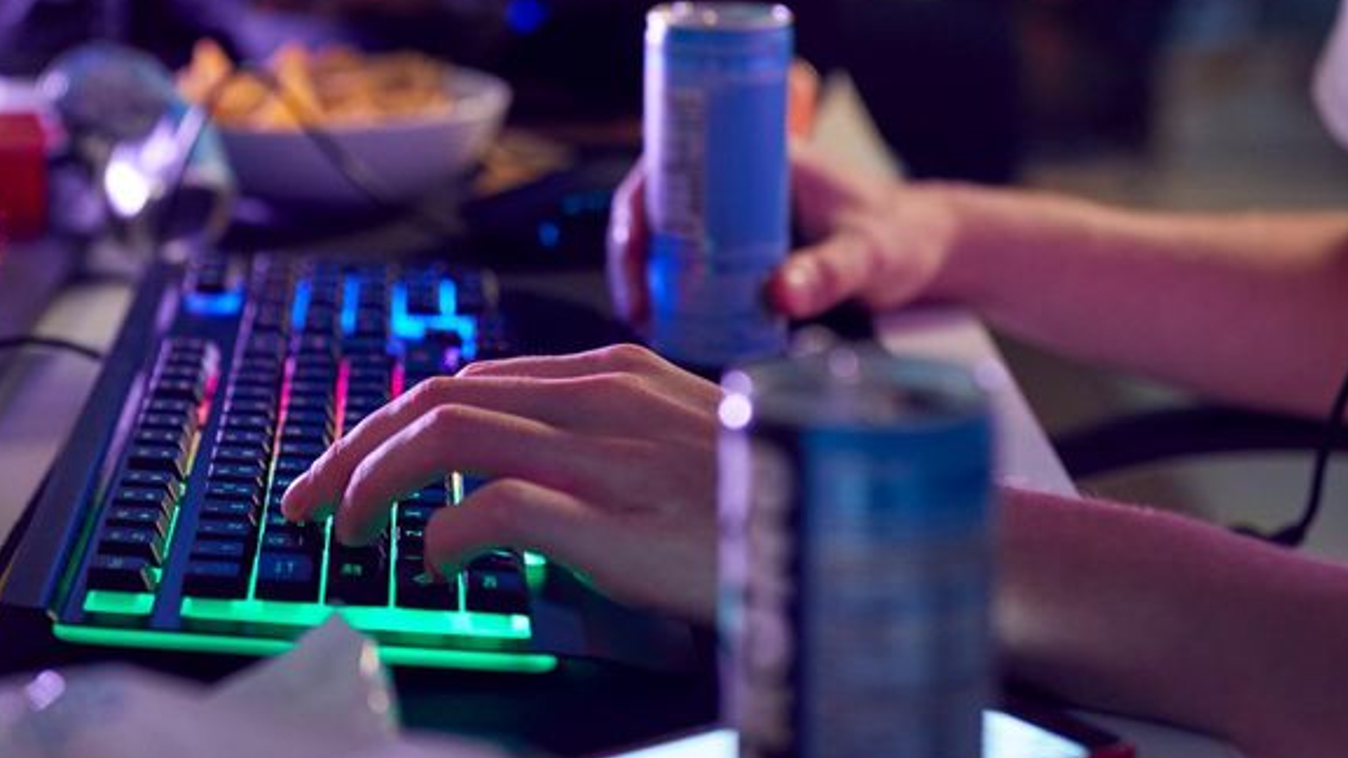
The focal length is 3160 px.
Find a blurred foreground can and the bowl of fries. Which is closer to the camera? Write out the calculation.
Blurred foreground can: at (860, 644), depth ~ 72.9 cm
Bowl of fries: at (345, 122), depth ~ 146.2 cm
Comparison: 72.9 < 146.2
Closer to the camera: blurred foreground can
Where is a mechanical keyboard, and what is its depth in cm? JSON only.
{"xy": [253, 438], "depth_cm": 103.9}
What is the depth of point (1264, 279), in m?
1.41
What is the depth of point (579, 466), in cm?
94.3
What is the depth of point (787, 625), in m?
0.74
